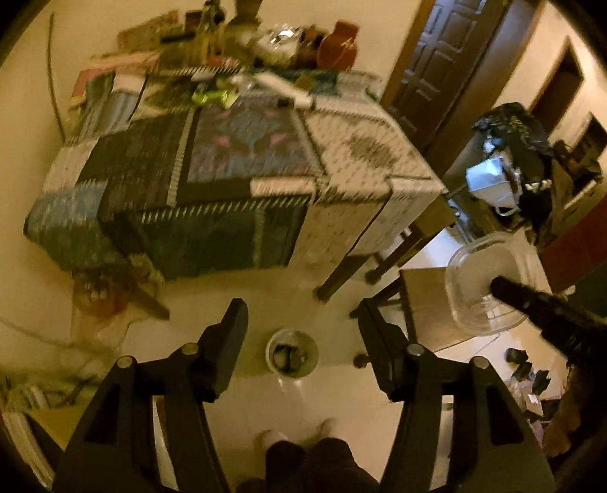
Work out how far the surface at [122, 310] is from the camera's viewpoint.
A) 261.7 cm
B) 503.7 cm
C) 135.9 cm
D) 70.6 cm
D
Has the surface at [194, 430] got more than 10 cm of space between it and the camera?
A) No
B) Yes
A
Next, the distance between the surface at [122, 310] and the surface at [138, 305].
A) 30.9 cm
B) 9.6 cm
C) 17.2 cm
A
